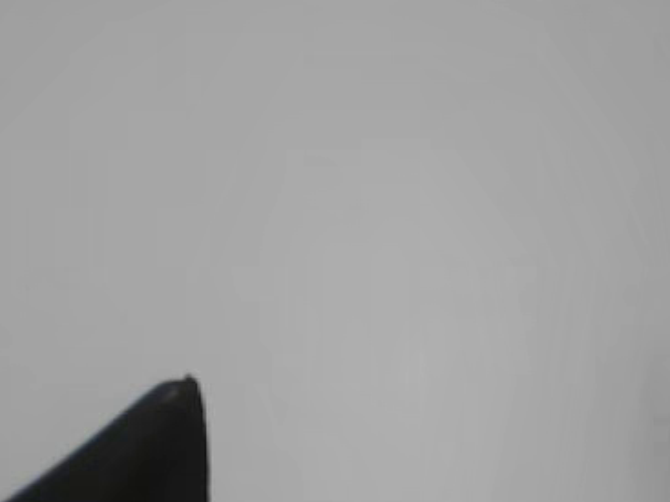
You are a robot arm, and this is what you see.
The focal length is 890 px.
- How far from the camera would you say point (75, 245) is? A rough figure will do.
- 37 cm
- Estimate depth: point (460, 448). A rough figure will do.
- 32 cm
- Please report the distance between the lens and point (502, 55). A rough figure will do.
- 37 cm
